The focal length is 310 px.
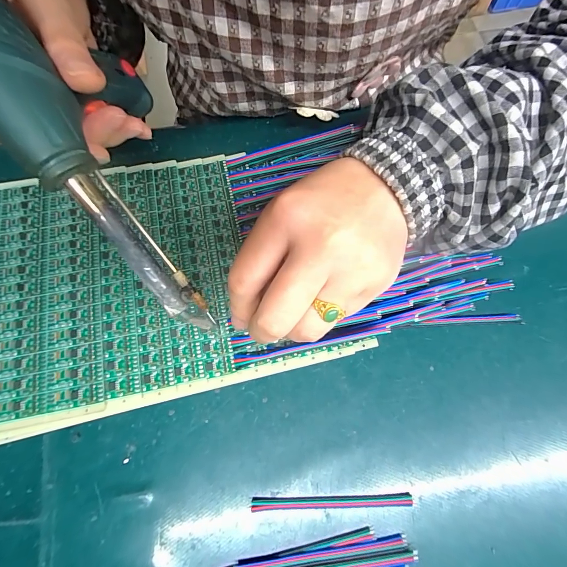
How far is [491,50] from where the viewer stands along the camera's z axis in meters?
0.210

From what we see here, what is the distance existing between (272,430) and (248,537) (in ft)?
0.194

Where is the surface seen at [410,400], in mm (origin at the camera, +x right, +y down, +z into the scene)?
(82, 76, 204)

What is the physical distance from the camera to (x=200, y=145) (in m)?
0.258

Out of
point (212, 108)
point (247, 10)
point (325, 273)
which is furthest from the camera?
point (212, 108)

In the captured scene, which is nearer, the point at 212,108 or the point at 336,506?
the point at 336,506

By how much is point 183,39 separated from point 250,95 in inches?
2.17

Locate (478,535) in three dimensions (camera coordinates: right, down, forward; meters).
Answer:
(0.113, 0.147, 0.184)

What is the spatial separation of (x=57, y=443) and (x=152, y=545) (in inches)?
3.40

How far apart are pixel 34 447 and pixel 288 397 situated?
165 millimetres

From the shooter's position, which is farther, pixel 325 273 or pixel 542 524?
pixel 542 524

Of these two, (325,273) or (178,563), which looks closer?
(325,273)

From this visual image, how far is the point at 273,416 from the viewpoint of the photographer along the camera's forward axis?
0.204 m

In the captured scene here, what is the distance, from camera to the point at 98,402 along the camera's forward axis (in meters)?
0.185

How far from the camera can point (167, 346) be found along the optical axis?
198 mm

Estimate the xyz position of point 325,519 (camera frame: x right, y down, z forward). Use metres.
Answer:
(0.025, 0.140, 0.187)

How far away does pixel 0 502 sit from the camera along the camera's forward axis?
0.193 meters

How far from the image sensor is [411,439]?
7.78 inches

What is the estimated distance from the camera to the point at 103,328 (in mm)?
197

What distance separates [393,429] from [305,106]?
233mm

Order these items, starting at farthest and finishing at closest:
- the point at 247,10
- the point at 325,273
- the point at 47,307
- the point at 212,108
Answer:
the point at 212,108 > the point at 47,307 > the point at 247,10 > the point at 325,273

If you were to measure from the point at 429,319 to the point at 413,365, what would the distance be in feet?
0.114

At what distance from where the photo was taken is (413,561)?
177 millimetres
